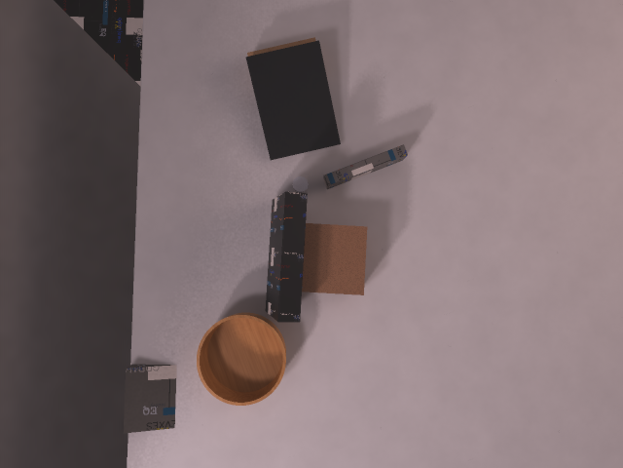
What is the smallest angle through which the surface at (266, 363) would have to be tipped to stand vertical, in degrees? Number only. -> 90
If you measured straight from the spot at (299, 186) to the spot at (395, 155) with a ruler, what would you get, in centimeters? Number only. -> 15
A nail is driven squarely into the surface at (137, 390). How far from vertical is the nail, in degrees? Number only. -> 19
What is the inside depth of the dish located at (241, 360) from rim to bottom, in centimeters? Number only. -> 4
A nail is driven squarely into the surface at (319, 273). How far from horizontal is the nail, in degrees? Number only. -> 90
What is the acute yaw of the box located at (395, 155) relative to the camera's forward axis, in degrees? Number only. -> 68
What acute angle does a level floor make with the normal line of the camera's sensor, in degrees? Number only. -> 87
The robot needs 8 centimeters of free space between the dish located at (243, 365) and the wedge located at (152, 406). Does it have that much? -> No.
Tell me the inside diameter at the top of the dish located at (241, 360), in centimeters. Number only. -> 12
